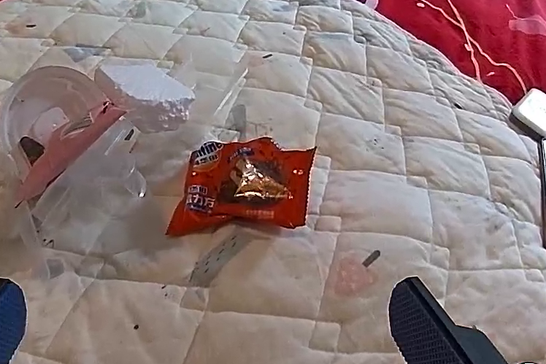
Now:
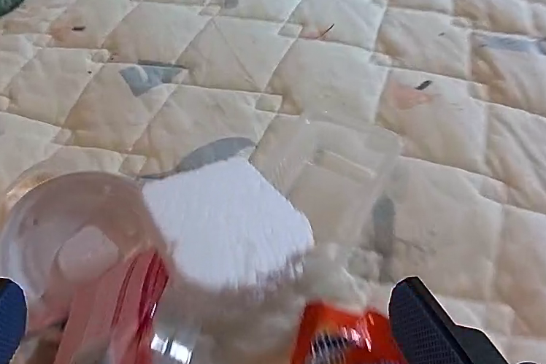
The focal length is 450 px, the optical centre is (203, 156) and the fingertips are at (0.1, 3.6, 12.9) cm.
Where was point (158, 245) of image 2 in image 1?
[110, 88]
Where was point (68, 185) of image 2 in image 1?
[44, 80]
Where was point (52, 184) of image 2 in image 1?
[34, 75]
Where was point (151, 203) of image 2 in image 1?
[105, 71]
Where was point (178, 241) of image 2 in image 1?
[122, 84]
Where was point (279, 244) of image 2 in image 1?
[178, 94]
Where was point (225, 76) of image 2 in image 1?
[137, 51]
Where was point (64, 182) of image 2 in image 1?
[42, 75]
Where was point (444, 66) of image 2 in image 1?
[284, 48]
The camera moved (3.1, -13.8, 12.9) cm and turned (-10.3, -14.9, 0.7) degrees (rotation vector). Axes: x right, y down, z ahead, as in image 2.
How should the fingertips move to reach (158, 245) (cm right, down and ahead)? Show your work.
In image 1: (110, 88)
Lens distortion: small
With the camera's turn undone = (110, 88) rotated by (10.3, 14.9, -0.7) degrees = (226, 4)
Shift in y = 4 - 245 = -241 px
Pixels from centre = 4 - 156 = -152 px
Depth = (focal length · move down - pixels from centre · move ahead) / shift = (450 · (-13.8) - (-152) · 12.9) / (-241) = (-6210 - (-1960.8)) / (-241) = -4249.2 / (-241) = 17.6 cm
Right of the camera = (x - centre x) · depth / focal length = (158 - 203) · 17.6 / 450 = -1.8 cm
Down from the camera = (y - centre y) · depth / focal length = (245 - 156) · 17.6 / 450 = 3.5 cm
Offset = (right, down, depth) - fingertips = (-1.8, 3.5, 17.6) - (0.1, 3.6, 12.9) = (-1.9, -0.1, 4.7) cm
If I closed now, would that point be between the fingertips? no
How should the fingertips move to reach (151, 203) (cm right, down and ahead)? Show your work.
In image 1: (105, 71)
Lens distortion: small
With the camera's turn undone = (105, 71) rotated by (10.3, 14.9, -0.7) degrees = (220, -14)
Shift in y = -14 - 203 = -217 px
Pixels from centre = -14 - 156 = -170 px
Depth = (focal length · move down - pixels from centre · move ahead) / shift = (450 · (-13.8) - (-170) · 12.9) / (-217) = (-6210 - (-2193)) / (-217) = -4017 / (-217) = 18.5 cm
Right of the camera = (x - centre x) · depth / focal length = (151 - 203) · 18.5 / 450 = -2.1 cm
Down from the camera = (y - centre y) · depth / focal length = (203 - 156) · 18.5 / 450 = 1.9 cm
Offset = (right, down, depth) - fingertips = (-2.1, 1.9, 18.5) - (0.1, 3.6, 12.9) = (-2.2, -1.7, 5.6) cm
If I closed now, would that point be between the fingertips? no
